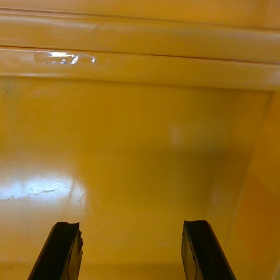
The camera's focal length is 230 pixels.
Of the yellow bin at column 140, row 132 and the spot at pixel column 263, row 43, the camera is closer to the spot at pixel column 263, row 43.
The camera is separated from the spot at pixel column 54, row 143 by 8 inches.
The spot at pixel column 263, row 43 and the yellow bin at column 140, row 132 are 5 inches apart.
